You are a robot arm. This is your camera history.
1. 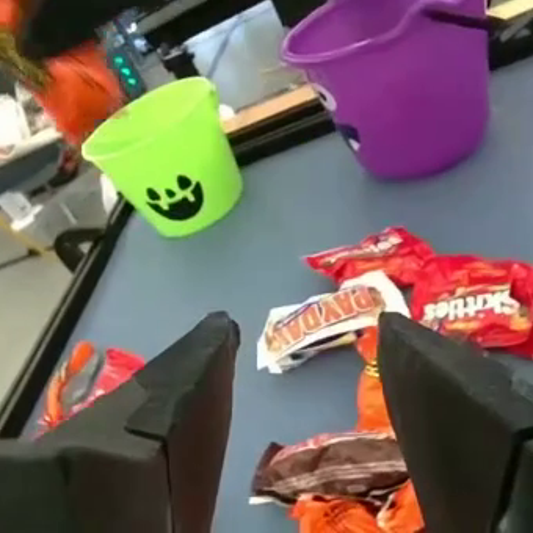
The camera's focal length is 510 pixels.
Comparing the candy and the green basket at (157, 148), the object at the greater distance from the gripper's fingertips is the green basket.
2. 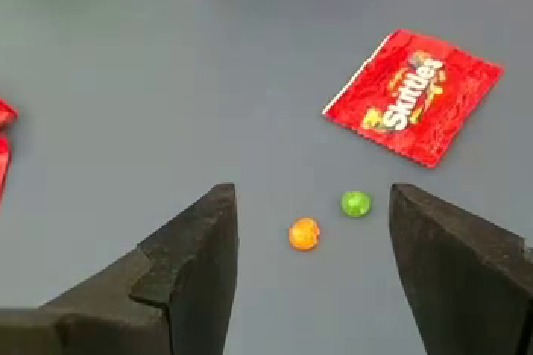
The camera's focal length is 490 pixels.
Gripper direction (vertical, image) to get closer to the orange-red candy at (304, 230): down.
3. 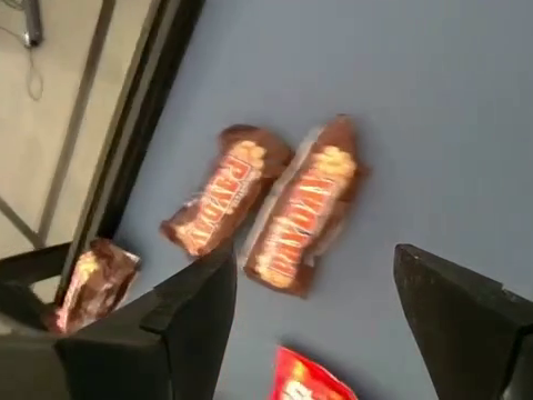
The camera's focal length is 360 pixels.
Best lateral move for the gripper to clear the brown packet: right.
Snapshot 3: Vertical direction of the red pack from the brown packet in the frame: down
